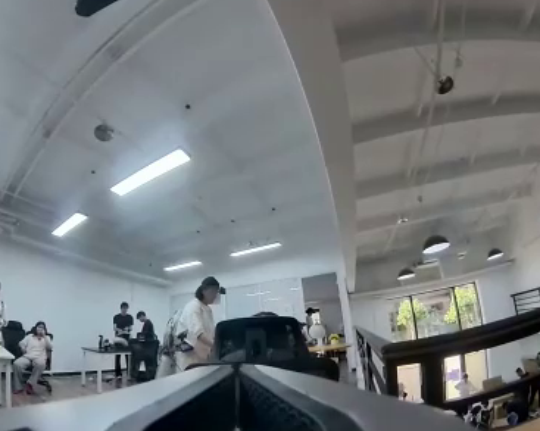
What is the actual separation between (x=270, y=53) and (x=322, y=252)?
435.2 cm

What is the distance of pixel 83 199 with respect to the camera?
11.635 feet

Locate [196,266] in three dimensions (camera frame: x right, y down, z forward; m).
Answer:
(-2.117, 1.460, 6.053)

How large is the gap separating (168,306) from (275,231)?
3.949m

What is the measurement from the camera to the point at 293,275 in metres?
5.429

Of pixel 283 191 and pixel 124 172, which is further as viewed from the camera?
pixel 283 191

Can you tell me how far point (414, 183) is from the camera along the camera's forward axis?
4.302 meters

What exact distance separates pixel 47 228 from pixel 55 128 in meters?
2.563

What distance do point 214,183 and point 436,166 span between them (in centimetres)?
439.1

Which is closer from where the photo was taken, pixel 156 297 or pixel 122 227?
pixel 122 227

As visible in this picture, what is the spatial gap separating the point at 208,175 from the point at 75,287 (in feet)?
13.174

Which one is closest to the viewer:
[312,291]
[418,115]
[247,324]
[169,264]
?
[247,324]

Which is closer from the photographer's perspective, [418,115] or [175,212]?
[418,115]

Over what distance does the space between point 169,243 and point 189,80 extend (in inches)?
182.52

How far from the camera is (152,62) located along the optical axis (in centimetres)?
197.3

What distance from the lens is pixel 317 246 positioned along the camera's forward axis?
5.551 m

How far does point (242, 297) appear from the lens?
557.9cm

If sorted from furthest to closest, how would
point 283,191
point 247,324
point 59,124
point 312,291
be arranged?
point 312,291 > point 283,191 > point 59,124 > point 247,324

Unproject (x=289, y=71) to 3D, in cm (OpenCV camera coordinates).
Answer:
(24.6, -164.0, 241.2)

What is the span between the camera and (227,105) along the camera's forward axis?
2.680 m

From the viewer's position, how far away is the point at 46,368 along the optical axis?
79.86 inches

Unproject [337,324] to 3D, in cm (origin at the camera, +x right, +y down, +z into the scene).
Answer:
(160.1, 241.1, 463.0)

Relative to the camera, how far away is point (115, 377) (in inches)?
127.67
